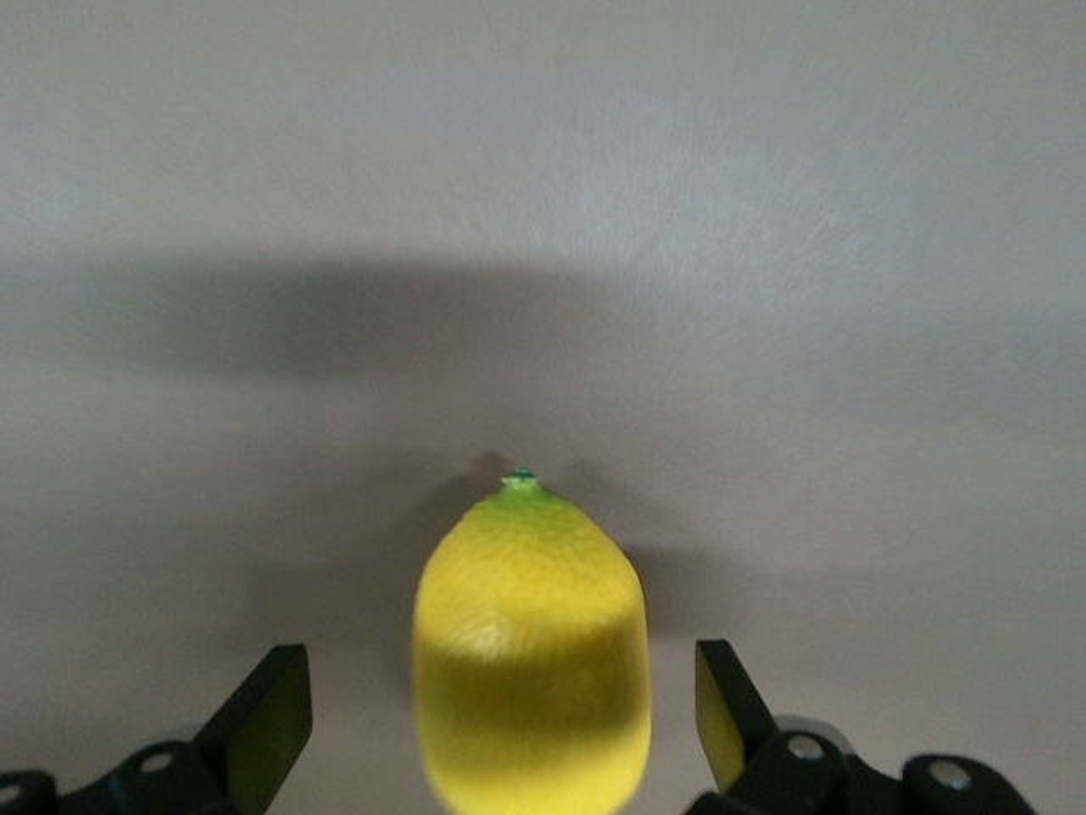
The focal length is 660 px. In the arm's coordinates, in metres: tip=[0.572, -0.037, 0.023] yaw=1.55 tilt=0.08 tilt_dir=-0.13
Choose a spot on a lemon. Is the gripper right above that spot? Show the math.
Lemon: at (530, 637)
Spot straight below the gripper: (503, 649)
Gap right in the picture ≈ 0.008 m
Gap up in the picture ≈ 0.018 m
Picture right, in the arm's axes = (cos(yaw), sin(yaw)) = (cos(1.55), sin(1.55)) = (0.021, 1.000)
Picture up, in the arm's axes = (-sin(yaw), cos(yaw)) = (-1.000, 0.021)
Move = gap right × picture right + gap up × picture up = 0.008 × (0.021, 1.000) + 0.018 × (-1.000, 0.021) = (-0.018, 0.008) m
Goal = tip + move = (0.572, -0.037) + (-0.018, 0.008) = (0.554, -0.029) m
Distance to move = √((-0.018)² + 0.008²) = 0.01970 m
Lined up (within 0.02 m)? 0.01970 < 0.02, so yes
